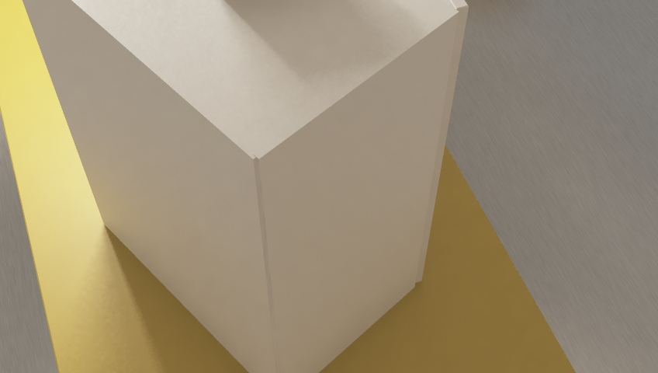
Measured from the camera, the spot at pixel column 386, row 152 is 0.98 metres away.
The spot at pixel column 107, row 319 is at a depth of 1.32 metres.
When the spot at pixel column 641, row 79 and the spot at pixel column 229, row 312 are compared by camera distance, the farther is the spot at pixel column 641, row 79.
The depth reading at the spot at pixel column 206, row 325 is 1.30 metres.
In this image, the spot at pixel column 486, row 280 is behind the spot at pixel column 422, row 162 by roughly 0.29 metres.
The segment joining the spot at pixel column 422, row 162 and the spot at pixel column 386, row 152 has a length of 0.10 metres.
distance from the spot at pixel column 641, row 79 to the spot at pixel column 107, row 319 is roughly 1.82 metres
